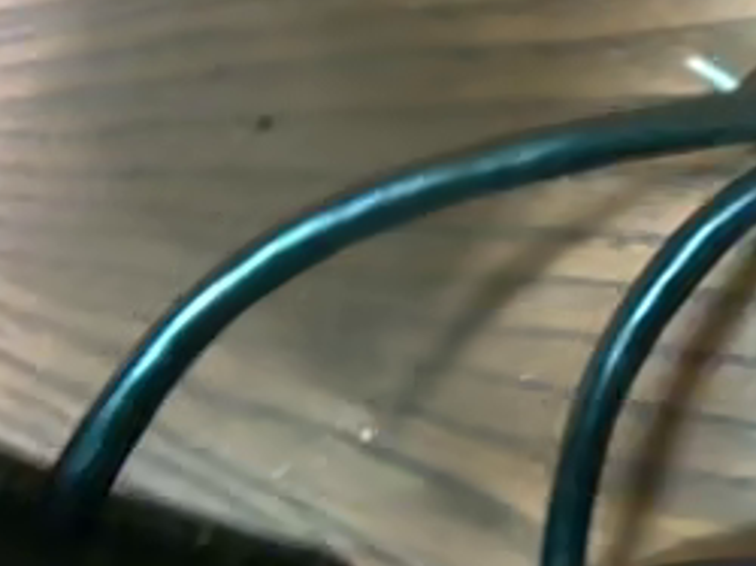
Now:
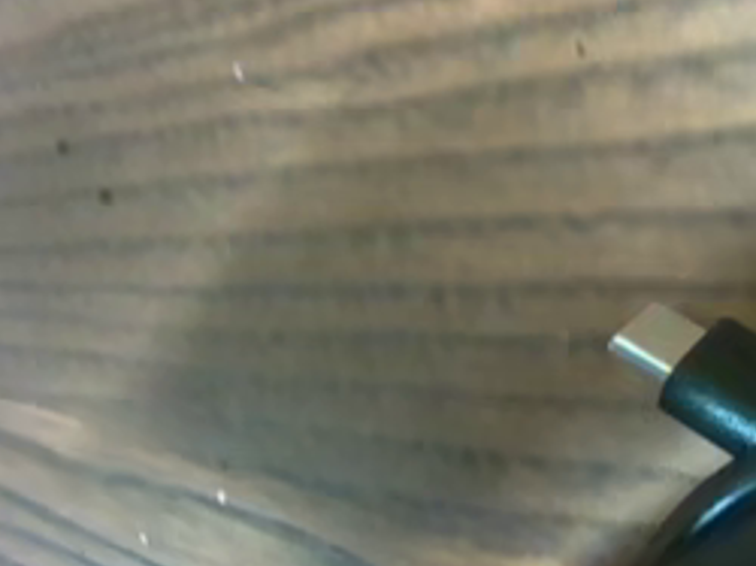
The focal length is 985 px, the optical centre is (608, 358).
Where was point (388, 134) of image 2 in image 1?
[579, 73]
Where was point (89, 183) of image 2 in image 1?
[247, 109]
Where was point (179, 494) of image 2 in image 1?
[322, 431]
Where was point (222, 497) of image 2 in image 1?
[367, 436]
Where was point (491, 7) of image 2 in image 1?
out of view
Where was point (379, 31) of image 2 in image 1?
out of view
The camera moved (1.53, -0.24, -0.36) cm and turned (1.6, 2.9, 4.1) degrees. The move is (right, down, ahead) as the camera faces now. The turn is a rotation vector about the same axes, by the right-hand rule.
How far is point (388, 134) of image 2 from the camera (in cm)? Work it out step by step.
In image 1: (579, 73)
Lens distortion: small
With the camera's turn undone = (579, 73) rotated by (-1.6, -2.9, -4.1) degrees = (510, 106)
Shift in x = 510 - 388 = 122 px
Pixels from centre = 510 - 608 = -98 px
Depth = (focal length * move right - pixels from centre * move ahead) / shift = (985 * 1.53 - (-98) * (-0.36)) / 122 = (1507.05 - 35.28) / 122 = 1471.77 / 122 = 12.1 cm
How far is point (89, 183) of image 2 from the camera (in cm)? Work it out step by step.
In image 1: (247, 109)
Lens distortion: small
With the camera's turn undone = (247, 109) rotated by (-1.6, -2.9, -4.1) degrees = (176, 162)
Shift in x = 176 - 89 = 87 px
Pixels from centre = 176 - 608 = -432 px
Depth = (focal length * move right - pixels from centre * move ahead) / shift = (985 * 1.53 - (-432) * (-0.36)) / 87 = (1507.05 - 155.52) / 87 = 1351.53 / 87 = 15.5 cm
